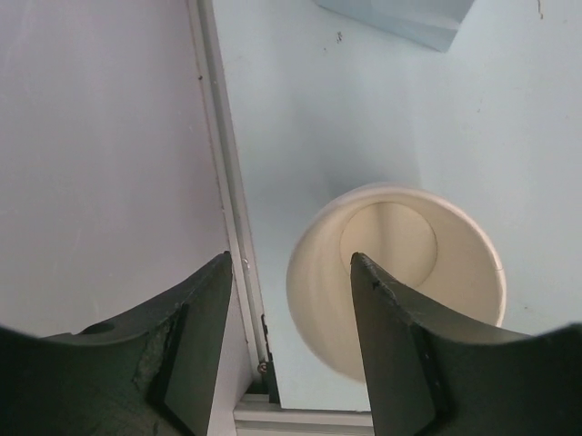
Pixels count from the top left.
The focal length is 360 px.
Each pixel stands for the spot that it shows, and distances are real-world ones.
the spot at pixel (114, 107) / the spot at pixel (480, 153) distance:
27.2 centimeters
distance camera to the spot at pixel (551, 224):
26.2 centimeters
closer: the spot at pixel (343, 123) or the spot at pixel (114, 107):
the spot at pixel (114, 107)
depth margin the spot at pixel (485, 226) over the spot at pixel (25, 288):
9.3 centimeters
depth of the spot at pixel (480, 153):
26.8 centimeters
